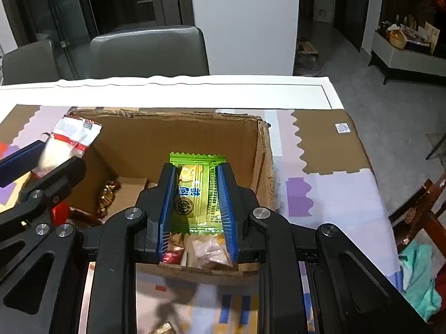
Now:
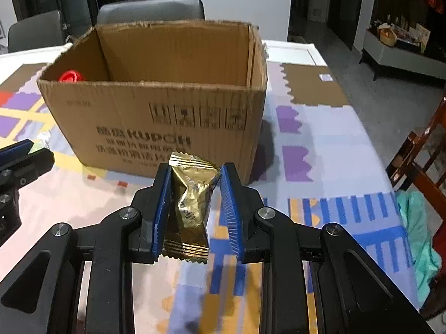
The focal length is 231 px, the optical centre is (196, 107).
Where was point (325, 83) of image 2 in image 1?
[342, 135]
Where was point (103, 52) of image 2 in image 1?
hidden
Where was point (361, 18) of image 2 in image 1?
[368, 19]
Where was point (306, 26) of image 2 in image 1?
[312, 29]
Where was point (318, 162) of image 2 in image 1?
hidden
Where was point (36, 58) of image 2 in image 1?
[30, 96]
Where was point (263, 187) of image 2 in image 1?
hidden
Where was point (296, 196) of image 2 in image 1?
hidden
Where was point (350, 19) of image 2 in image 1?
[357, 20]
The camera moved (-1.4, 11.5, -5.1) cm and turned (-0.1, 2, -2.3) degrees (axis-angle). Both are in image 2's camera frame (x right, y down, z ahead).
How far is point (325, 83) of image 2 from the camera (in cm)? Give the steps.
In image 1: (342, 135)
Lens distortion: too large to triangulate
Depth ≈ 43.2 cm
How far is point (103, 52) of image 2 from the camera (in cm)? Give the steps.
In image 1: hidden, so can't triangulate
Depth ≈ 33.3 cm
